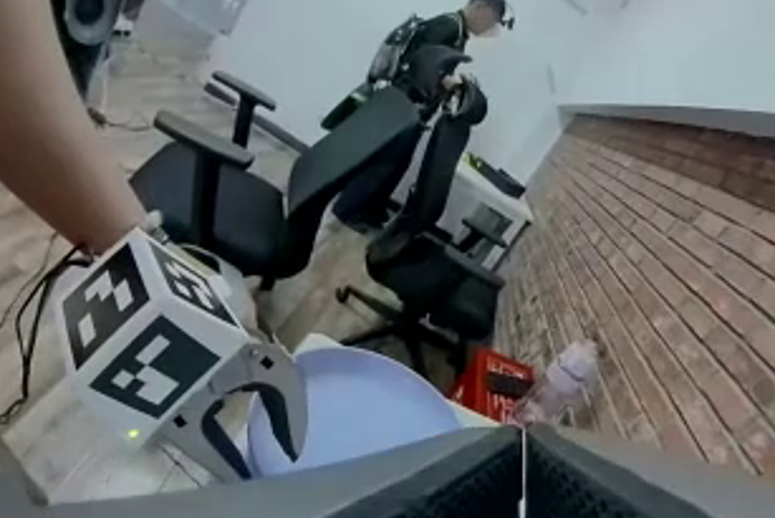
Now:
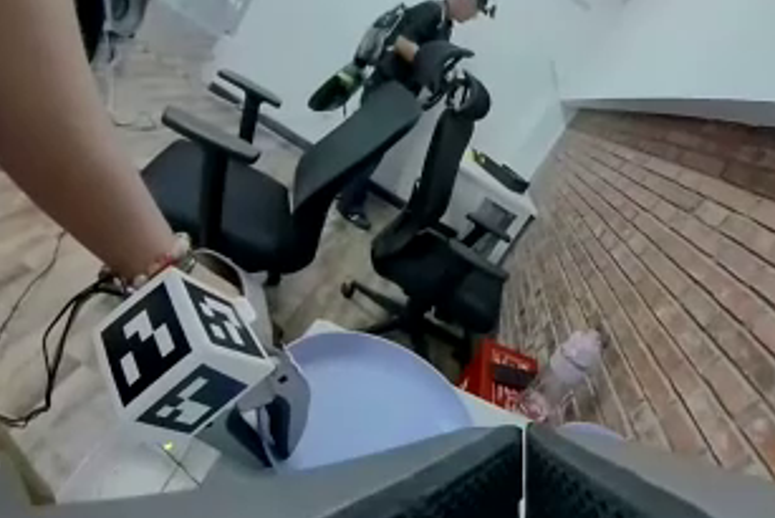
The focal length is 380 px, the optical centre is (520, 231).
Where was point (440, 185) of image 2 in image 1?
[436, 189]
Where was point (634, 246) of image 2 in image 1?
[632, 255]
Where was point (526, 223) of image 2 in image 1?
[522, 229]
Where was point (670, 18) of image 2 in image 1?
[668, 25]
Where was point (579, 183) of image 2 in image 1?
[576, 189]
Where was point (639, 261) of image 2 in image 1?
[637, 270]
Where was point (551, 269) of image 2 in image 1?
[547, 276]
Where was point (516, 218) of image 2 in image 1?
[511, 223]
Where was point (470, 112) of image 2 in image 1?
[467, 117]
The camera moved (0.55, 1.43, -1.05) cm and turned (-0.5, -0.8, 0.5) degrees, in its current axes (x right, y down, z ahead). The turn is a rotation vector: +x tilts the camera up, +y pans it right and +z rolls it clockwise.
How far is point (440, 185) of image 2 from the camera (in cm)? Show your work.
Match in image 1: (436, 189)
Lens distortion: small
Corrected for the turn = (436, 189) rotated by (0.5, 0.8, -0.5) degrees = (441, 186)
Disparity in x = 441 - 440 = 1 px, too small to triangulate
Estimated depth ~ 149.7 cm
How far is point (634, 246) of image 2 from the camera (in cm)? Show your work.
Match in image 1: (632, 255)
Lens distortion: small
Corrected for the turn = (632, 255) rotated by (0.5, 0.8, -0.5) degrees = (638, 251)
Disparity in y = 251 - 246 = 5 px, too small to triangulate
Estimated depth ~ 114.8 cm
